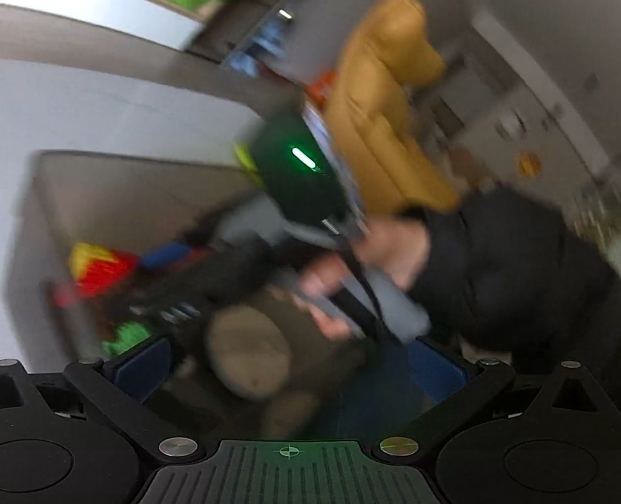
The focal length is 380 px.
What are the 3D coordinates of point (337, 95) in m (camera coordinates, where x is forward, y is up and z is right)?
(1.334, 0.591, 0.109)

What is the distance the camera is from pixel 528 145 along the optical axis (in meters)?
5.20

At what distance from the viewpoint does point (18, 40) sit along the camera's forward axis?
1055 mm

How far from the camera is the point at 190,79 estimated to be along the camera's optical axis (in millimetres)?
2054

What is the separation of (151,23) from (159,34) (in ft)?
0.39

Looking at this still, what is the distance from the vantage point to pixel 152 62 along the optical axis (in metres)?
1.84

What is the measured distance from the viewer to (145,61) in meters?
1.78

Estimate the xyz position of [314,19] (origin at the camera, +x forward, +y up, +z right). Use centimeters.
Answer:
(281.1, 201.1, 7.5)

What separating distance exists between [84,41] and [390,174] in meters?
1.63

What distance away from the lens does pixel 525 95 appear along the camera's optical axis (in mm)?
4998

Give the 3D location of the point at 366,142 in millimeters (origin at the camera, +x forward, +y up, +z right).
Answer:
(1238, 371, 196)

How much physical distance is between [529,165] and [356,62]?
17.182 feet

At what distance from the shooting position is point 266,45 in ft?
8.78

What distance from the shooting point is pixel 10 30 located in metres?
1.03

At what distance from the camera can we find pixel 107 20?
158.8 centimetres
